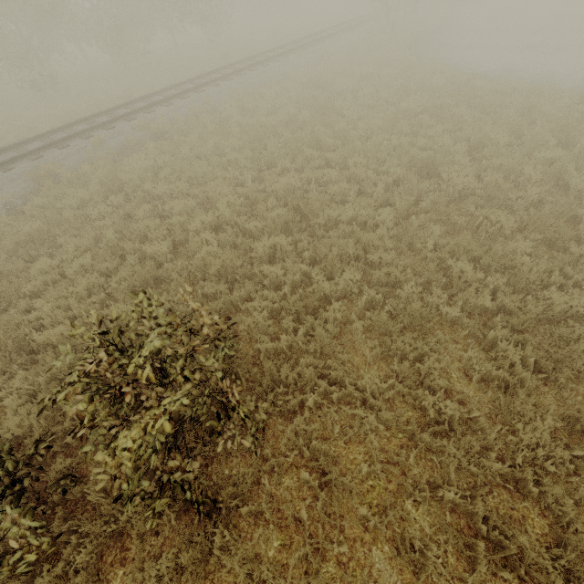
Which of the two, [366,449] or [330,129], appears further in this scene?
[330,129]

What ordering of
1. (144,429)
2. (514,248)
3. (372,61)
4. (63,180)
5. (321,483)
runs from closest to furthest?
(144,429) → (321,483) → (514,248) → (63,180) → (372,61)

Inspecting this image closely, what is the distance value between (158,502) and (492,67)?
2146 centimetres

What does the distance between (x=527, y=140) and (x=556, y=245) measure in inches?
192

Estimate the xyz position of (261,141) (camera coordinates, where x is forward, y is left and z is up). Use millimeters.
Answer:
(10555, 1105, 5426)

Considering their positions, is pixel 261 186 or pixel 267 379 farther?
pixel 261 186

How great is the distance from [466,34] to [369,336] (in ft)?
87.1

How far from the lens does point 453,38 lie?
19.9m

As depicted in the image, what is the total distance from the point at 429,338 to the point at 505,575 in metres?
2.85

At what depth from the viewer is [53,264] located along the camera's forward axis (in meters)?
6.81

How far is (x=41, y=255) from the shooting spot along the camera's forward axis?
7457mm

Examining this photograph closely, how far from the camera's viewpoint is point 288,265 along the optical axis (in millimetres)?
5957

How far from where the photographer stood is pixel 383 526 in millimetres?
3225

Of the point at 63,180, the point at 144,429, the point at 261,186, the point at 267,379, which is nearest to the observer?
the point at 144,429

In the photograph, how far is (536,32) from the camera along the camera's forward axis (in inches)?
749

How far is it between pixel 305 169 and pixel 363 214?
286 cm

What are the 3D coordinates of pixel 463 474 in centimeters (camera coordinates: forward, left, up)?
(374, -219, -235)

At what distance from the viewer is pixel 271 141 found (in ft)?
34.7

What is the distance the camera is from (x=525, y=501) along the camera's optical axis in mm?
3512

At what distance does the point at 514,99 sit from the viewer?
34.4ft

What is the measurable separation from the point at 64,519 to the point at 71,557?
0.53 meters
